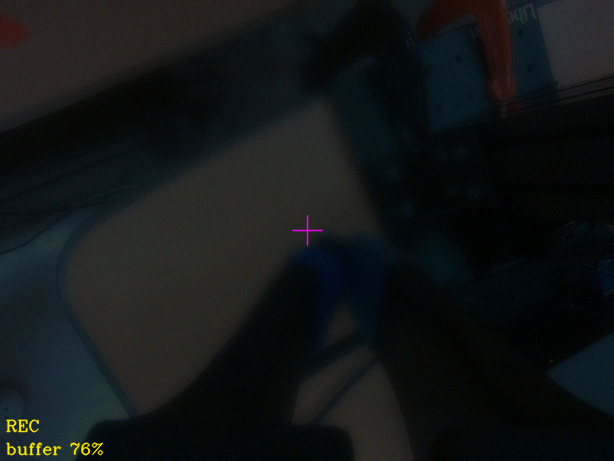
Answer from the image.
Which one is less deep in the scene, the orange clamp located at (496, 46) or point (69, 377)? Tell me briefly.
Going with the orange clamp located at (496, 46).
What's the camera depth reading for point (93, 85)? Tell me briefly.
Maybe 10.6 inches.
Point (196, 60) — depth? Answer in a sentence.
I'd say 36.8 inches.
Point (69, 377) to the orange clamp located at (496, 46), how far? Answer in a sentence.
It comes to 46.8 inches.
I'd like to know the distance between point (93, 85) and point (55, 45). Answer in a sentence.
That's roughly 1.3 inches.
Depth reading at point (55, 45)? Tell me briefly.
Roughly 10.1 inches from the viewpoint.
